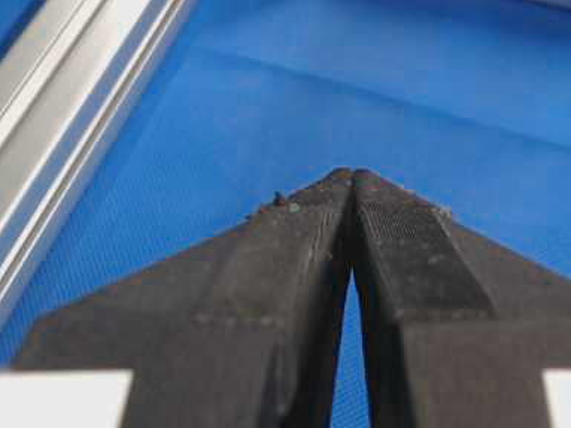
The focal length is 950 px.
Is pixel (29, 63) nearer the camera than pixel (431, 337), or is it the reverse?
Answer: pixel (431, 337)
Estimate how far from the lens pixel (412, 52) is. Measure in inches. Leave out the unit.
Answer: 12.2
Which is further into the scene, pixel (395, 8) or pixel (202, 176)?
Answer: pixel (395, 8)
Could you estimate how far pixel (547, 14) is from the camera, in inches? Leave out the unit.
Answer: 12.7
